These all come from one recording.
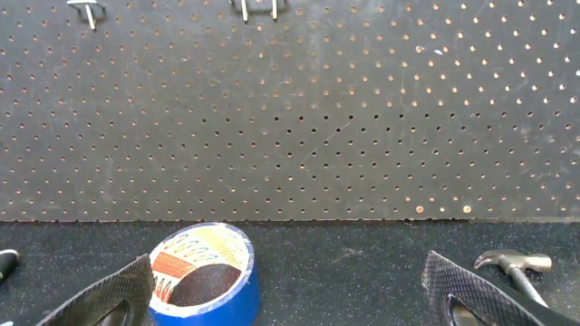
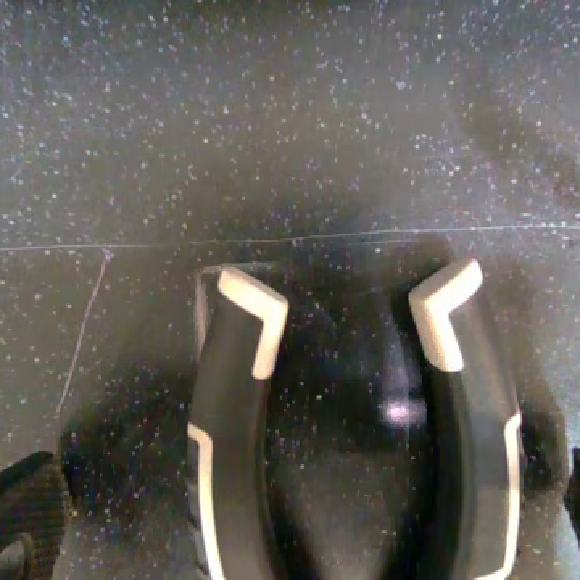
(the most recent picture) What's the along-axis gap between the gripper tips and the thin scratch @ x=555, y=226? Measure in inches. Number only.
1.0

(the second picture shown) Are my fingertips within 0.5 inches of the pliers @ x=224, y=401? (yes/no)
no

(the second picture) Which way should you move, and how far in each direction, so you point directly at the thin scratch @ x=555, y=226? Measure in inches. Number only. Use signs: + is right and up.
[1.8, 1.7]

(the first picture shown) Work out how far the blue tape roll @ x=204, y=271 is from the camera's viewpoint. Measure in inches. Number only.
11.0

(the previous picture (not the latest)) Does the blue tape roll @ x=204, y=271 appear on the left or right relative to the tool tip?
left

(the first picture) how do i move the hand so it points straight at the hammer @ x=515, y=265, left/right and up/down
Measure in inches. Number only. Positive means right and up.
[7.8, -5.0]

